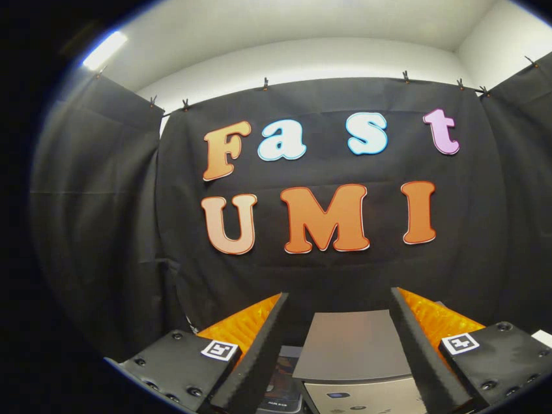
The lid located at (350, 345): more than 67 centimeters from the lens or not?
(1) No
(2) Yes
(1)
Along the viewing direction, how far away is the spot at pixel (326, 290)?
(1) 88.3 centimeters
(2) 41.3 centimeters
(1)
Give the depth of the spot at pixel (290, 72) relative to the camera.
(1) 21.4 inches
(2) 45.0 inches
(2)
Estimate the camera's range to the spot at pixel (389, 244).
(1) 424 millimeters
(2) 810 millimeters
(2)
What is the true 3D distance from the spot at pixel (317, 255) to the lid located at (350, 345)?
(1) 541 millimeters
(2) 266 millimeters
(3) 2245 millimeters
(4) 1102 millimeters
(1)
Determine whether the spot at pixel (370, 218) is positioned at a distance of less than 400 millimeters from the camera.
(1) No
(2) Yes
(1)
